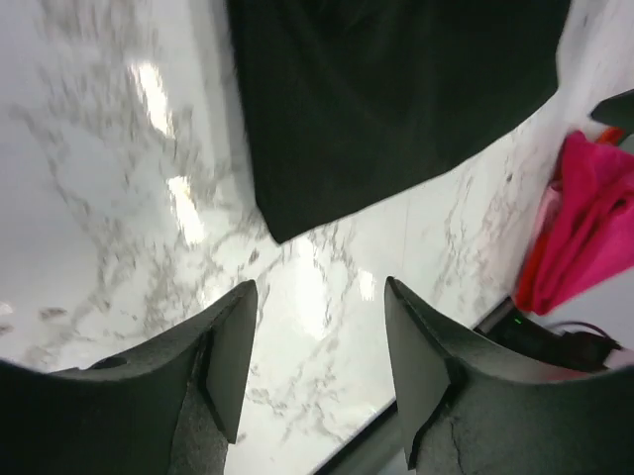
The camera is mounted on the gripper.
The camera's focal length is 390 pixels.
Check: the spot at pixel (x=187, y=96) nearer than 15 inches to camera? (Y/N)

Y

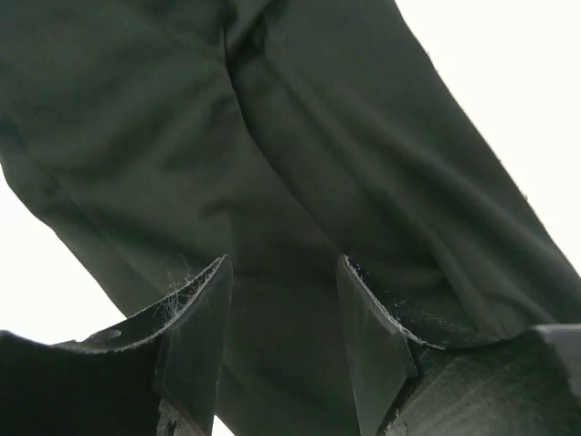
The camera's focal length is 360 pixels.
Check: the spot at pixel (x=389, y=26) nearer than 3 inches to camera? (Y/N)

N

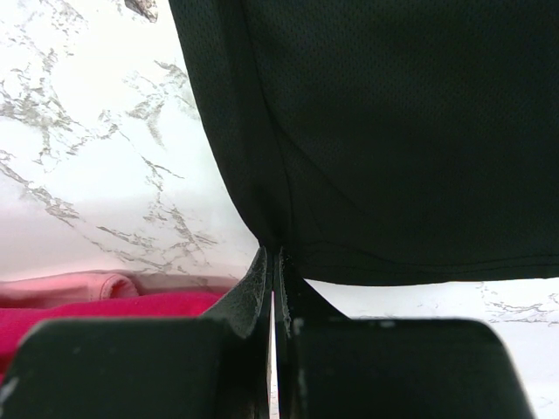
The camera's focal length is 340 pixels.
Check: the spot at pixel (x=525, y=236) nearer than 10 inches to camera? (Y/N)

Y

